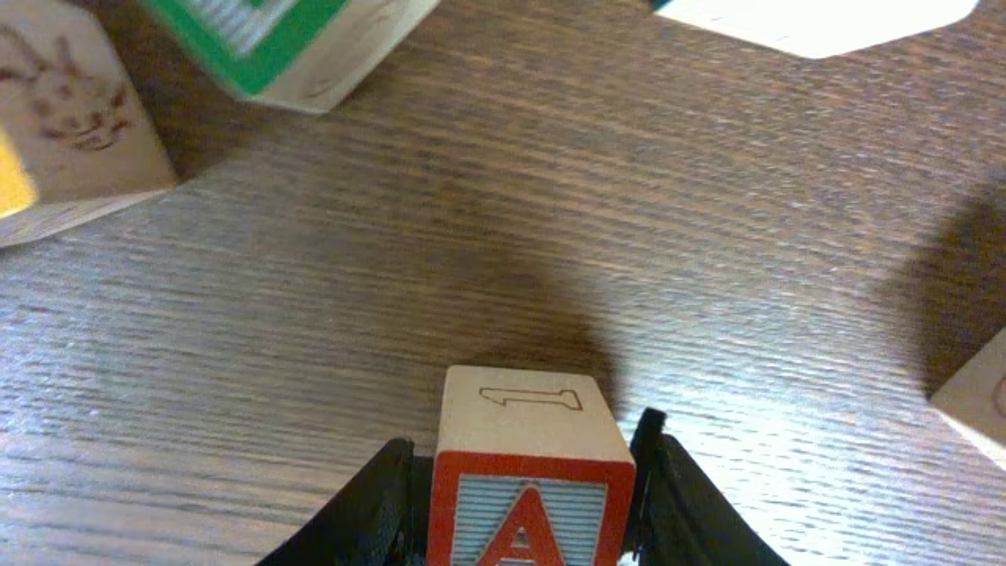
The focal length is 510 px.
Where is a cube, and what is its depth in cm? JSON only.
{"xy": [969, 400], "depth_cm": 10.2}
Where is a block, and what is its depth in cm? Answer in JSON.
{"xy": [532, 463], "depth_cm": 7.3}
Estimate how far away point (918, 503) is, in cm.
11.6
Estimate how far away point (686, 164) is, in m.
0.10
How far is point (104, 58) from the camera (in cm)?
8.2
